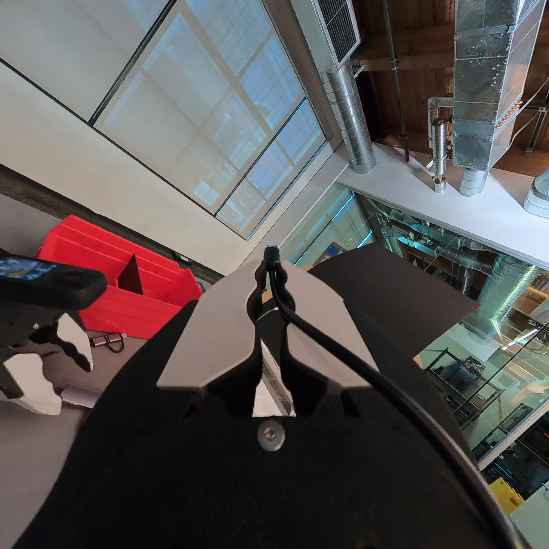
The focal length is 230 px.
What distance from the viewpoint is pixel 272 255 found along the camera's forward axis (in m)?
0.133

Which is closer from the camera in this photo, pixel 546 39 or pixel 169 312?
pixel 169 312

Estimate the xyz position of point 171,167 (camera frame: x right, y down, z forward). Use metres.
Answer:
(-1.198, -1.248, 2.684)

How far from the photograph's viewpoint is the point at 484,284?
13.453 ft

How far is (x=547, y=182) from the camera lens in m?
1.879

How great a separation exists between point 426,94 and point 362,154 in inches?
33.48

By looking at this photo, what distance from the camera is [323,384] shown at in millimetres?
65

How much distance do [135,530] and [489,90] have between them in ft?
8.108

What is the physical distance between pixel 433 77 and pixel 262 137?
195.9 centimetres

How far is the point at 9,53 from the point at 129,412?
3016mm

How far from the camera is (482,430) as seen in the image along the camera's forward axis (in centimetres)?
457.6

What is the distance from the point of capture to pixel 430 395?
0.062 metres

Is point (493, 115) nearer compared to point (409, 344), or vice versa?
point (409, 344)

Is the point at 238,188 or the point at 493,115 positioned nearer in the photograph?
the point at 493,115

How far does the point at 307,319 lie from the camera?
8.6 centimetres

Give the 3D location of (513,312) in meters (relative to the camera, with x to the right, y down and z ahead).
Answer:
(4.827, 0.765, 4.654)

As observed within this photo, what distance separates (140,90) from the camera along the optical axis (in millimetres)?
2193

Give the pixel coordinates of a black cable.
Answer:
[272, 256]
